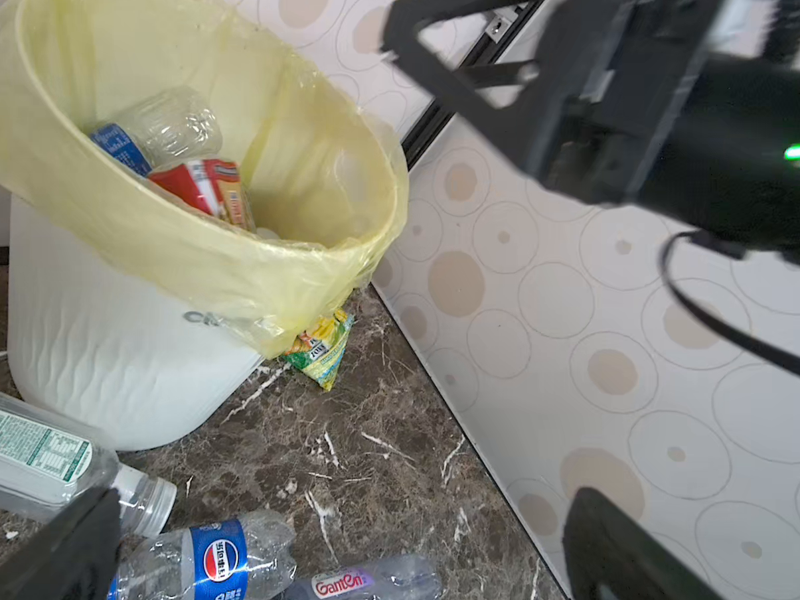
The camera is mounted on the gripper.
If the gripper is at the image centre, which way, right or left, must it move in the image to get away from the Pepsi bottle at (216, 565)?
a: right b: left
a: right
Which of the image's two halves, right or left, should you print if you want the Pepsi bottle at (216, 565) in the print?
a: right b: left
b: left
